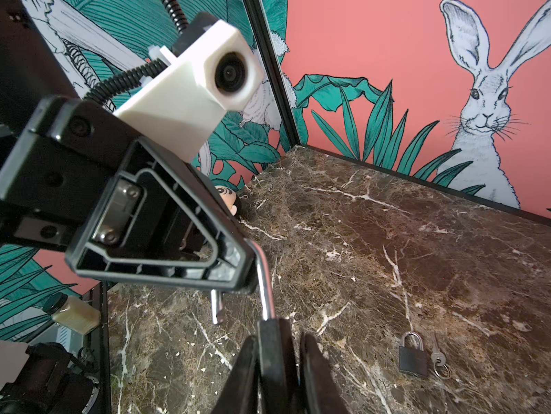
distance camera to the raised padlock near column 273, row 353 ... 7.3 cm
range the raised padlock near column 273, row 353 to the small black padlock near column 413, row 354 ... 31.5 cm
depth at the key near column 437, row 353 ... 29.2 cm
